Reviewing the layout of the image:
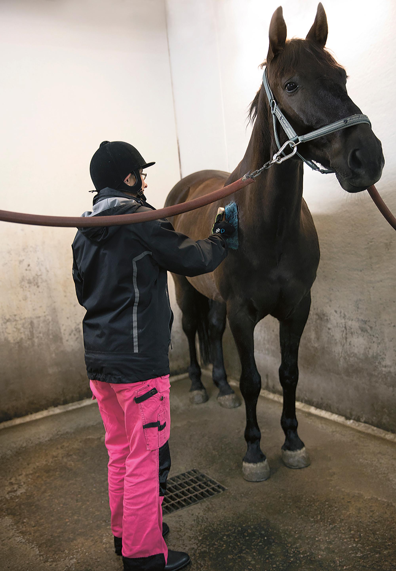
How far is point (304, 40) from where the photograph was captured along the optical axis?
1.59 m

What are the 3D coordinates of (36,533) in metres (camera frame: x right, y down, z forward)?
(-0.69, 1.06, 1.91)

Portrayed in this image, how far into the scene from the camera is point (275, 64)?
162 centimetres

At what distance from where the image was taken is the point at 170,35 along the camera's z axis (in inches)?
143

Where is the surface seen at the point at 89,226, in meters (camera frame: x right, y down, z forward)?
(-0.33, -0.18, 1.37)

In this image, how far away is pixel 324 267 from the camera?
262 cm

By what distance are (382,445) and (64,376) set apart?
2.24 meters

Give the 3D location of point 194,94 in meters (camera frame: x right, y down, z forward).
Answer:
(-0.03, -1.52, 3.53)

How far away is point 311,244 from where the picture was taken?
2127 mm

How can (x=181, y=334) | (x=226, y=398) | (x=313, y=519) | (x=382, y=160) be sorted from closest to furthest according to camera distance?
(x=382, y=160), (x=313, y=519), (x=226, y=398), (x=181, y=334)

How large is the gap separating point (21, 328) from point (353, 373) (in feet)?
7.43

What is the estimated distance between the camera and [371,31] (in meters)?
2.16

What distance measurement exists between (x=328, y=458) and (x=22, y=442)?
6.16 ft

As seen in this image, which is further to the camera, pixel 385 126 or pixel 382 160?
pixel 385 126

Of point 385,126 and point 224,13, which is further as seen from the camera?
point 224,13

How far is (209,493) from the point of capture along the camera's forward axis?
2.09 meters

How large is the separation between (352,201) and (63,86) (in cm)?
223

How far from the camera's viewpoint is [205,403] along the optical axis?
3.21 m

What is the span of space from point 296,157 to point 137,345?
90cm

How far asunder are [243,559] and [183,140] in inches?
121

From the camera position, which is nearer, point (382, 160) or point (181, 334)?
point (382, 160)

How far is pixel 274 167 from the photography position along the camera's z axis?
183 centimetres

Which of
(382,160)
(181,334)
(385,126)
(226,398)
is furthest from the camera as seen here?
(181,334)
